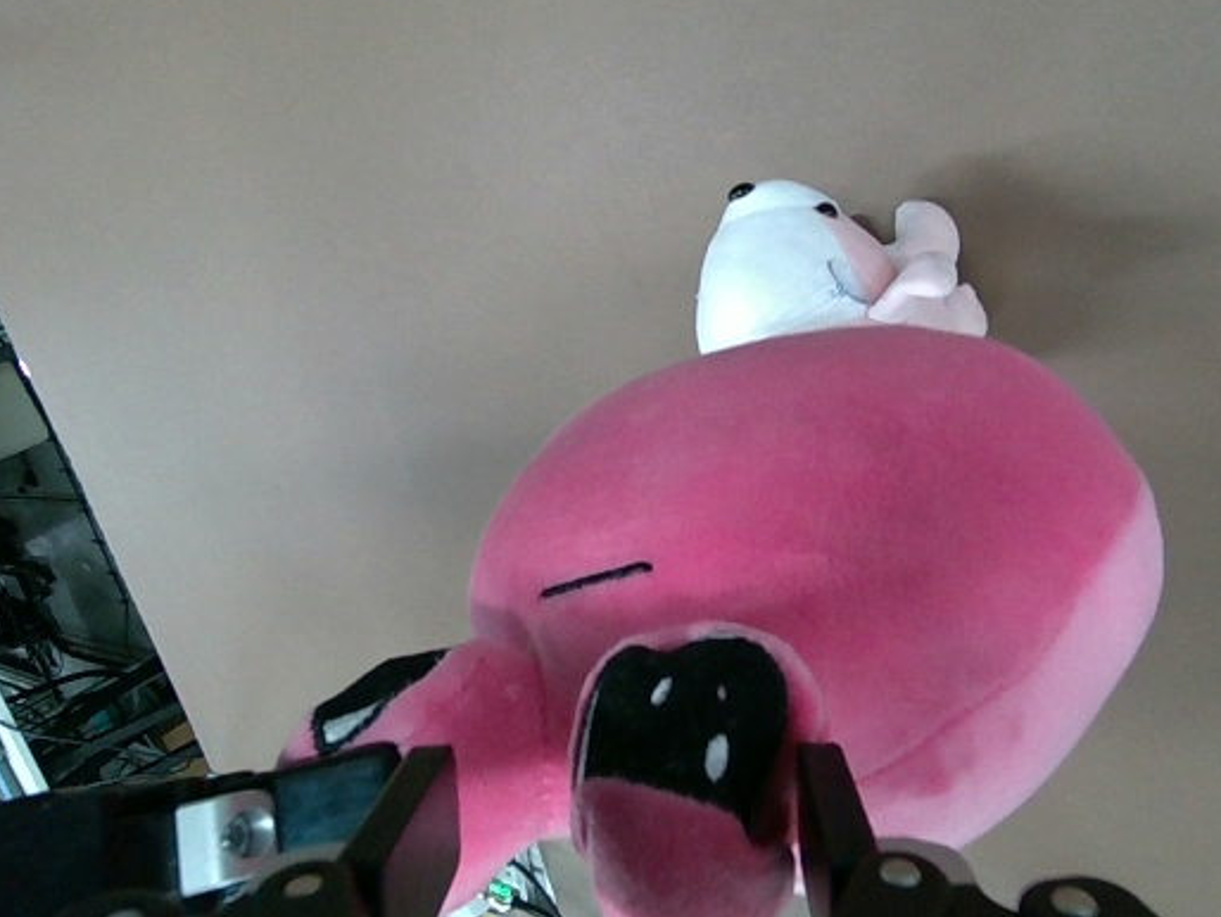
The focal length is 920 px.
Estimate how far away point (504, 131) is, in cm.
67.6
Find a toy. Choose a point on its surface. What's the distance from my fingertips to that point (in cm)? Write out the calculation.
Where the fingertips would meet: pixel (624, 782), depth ≈ 16.4 cm
Toy: pixel (872, 540), depth ≈ 18.0 cm
Forward = object depth - fingertip depth = 18.0 - 16.4 = 1.6 cm
Right of the fingertips ≈ 4.7 cm
Down from the fingertips ≈ -4.2 cm
Total distance = √(forward² + right² + down²) = √(1.6² + 4.7² + (-4.2)²) = 6.5 cm
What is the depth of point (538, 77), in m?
0.642
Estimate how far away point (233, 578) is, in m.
1.177
